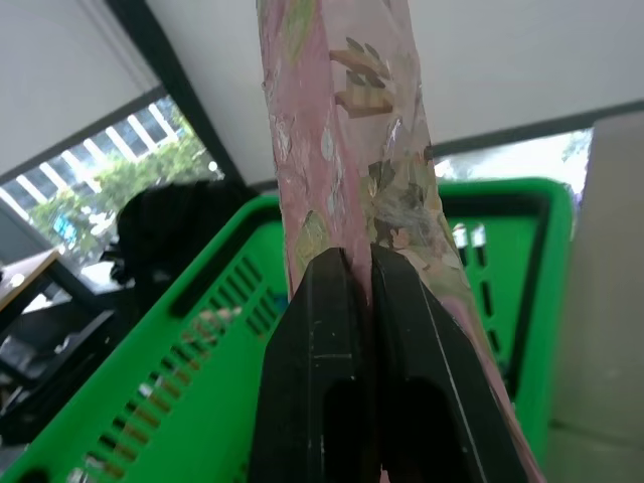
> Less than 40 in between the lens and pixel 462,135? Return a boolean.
true
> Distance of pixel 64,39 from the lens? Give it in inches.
I'd estimate 30.6 in.
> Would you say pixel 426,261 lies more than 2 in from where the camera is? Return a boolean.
true
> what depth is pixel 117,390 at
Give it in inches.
Somewhere near 11.7 in.
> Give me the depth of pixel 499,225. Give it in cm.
That's 23.2 cm.
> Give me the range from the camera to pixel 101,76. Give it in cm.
80.5 cm.
